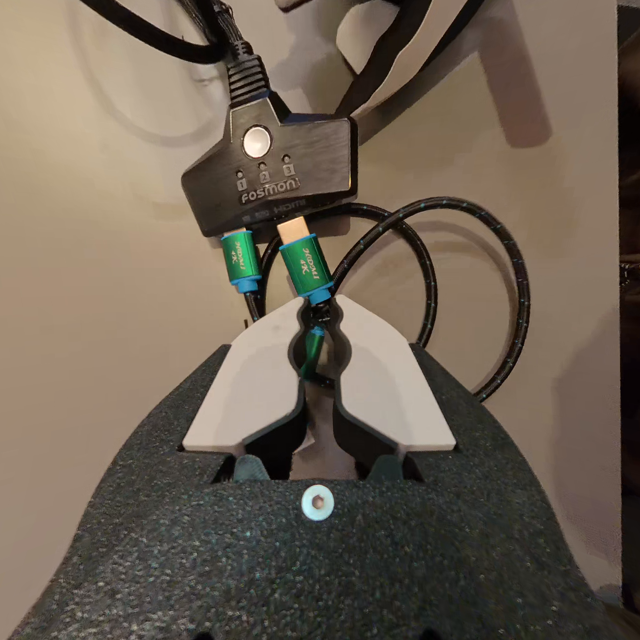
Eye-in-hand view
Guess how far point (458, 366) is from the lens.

around 183 mm

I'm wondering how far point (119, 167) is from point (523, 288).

around 258 mm

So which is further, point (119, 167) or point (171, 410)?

point (119, 167)

